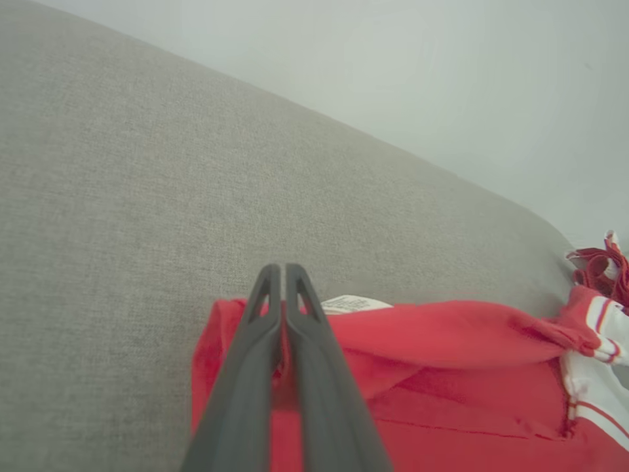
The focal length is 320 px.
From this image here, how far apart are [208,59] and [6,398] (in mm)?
522

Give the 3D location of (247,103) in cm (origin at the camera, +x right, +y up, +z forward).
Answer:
(-6.3, 12.5, 30.3)

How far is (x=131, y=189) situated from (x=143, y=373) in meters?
0.102

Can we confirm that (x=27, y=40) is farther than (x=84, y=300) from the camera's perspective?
Yes

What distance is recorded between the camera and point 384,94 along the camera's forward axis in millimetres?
589

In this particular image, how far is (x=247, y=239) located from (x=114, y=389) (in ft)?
0.339

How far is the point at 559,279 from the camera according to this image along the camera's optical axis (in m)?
0.433

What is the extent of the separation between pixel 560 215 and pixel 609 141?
0.243 meters

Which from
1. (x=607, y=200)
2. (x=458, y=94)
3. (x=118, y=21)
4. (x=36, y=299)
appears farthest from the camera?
(x=607, y=200)

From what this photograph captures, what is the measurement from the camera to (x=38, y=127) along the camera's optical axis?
16.6 cm

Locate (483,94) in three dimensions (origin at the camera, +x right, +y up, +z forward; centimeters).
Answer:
(31.6, 26.4, 62.3)

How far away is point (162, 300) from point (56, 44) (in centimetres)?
22.6

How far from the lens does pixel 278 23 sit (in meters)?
0.476

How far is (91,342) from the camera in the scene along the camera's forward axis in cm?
11.8

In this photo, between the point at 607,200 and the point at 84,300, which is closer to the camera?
the point at 84,300

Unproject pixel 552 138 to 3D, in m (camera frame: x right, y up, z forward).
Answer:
(0.521, 0.213, 0.730)

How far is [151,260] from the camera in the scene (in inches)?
5.99

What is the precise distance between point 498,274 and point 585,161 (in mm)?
693

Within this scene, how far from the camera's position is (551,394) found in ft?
0.802

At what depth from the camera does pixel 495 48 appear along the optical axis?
1.843ft

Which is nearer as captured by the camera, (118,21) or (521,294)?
(521,294)

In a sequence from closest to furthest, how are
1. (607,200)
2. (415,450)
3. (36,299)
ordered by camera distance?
(36,299) → (415,450) → (607,200)

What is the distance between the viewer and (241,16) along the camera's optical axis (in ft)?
1.509
